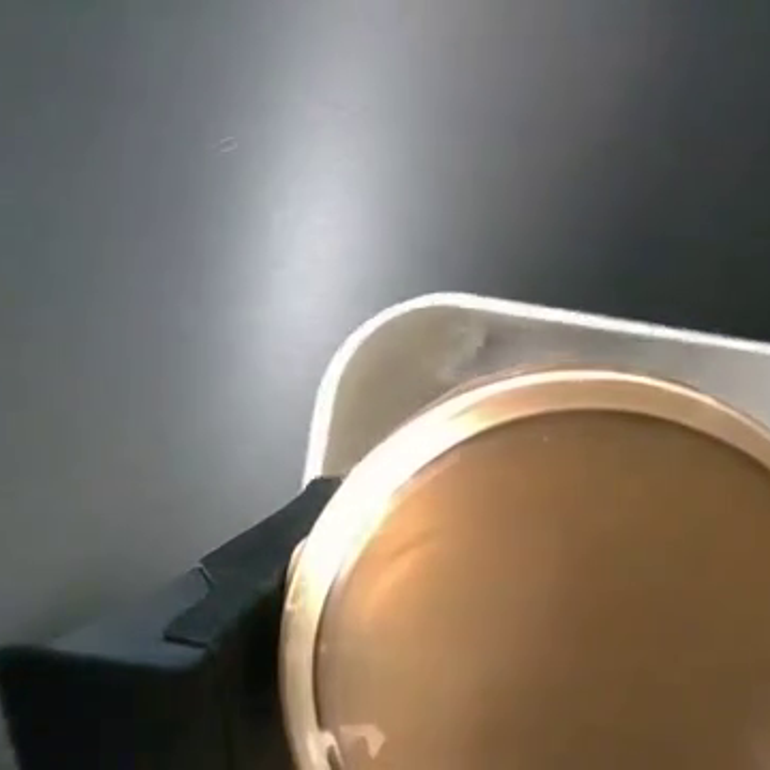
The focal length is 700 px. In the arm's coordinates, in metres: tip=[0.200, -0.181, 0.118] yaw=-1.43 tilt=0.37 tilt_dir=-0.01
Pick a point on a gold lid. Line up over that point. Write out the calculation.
Gold lid: pixel (584, 559)
Spot straight below the gripper: (547, 512)
Offset right in the image: about -0.002 m
Offset up in the image: about 0.001 m
Image right, in the arm's axes = (cos(yaw), sin(yaw)) = (cos(-1.43), sin(-1.43)) = (0.140, -0.990)
Image up, in the arm's axes = (-sin(yaw), cos(yaw)) = (0.990, 0.140)
Move = offset right * image right + offset up * image up = -0.002 * (0.140, -0.990) + 0.001 * (0.990, 0.140) = (0.001, 0.002) m
Goal = tip + move = (0.200, -0.181) + (0.001, 0.002) = (0.201, -0.179) m
Distance to move = sqrt(0.001^2 + 0.002^2) = 0.002 m
Already lined up (within 0.02 m)? 0.002 < 0.02, so yes
